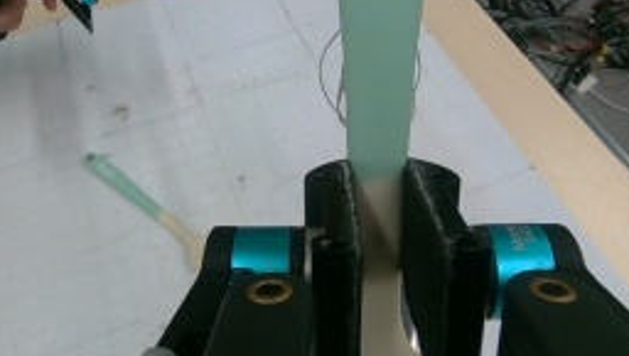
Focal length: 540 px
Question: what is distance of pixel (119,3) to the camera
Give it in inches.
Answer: 26.0 inches

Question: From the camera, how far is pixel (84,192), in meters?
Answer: 0.486 meters

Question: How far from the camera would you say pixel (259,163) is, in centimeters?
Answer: 49.3 centimeters

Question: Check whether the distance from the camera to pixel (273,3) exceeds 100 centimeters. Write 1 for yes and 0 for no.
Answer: 0

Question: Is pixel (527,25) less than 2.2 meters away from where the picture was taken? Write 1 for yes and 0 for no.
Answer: 1

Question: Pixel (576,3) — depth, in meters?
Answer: 1.540 meters

